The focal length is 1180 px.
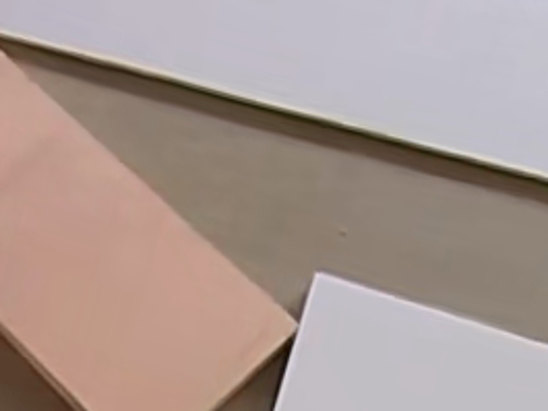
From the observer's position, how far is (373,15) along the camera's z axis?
2.836 ft

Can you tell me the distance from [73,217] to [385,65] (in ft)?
0.956

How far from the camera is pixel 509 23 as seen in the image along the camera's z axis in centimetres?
86.7

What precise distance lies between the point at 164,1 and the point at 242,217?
0.221 m

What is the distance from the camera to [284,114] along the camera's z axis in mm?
773

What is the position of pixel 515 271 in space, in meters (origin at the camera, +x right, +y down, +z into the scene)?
(0.146, 0.041, 0.749)

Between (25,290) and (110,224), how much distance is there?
0.065 meters

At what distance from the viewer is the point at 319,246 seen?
730 millimetres

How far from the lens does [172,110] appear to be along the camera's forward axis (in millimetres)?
766

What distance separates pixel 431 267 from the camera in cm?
74.3

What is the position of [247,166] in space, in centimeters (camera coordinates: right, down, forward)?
(-1.7, -2.5, 74.6)

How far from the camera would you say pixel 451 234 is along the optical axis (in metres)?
0.754

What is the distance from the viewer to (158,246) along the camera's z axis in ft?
2.262

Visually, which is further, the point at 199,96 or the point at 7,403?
the point at 199,96

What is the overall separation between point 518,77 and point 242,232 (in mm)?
261

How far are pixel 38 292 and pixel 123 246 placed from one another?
57 mm

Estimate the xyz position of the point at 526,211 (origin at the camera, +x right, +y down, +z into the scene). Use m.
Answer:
(0.156, 0.004, 0.770)

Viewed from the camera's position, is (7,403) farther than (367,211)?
No

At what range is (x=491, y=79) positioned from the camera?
2.860 feet

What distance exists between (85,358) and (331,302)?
0.482ft
